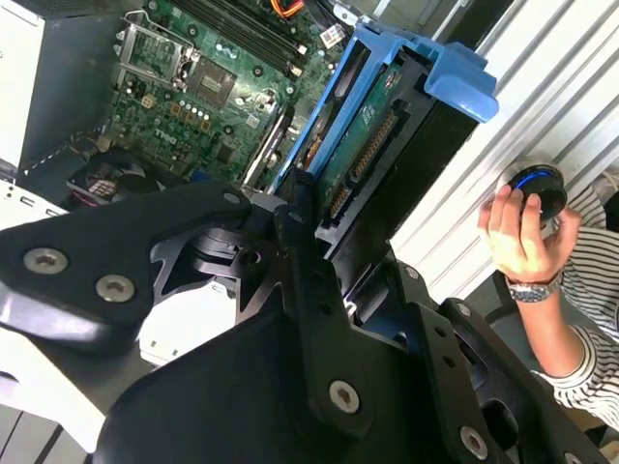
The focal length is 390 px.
Edge to edge, the chip at (211, 82) spans 42 mm.
The range from the camera to the chip at (211, 82) is 412 mm.
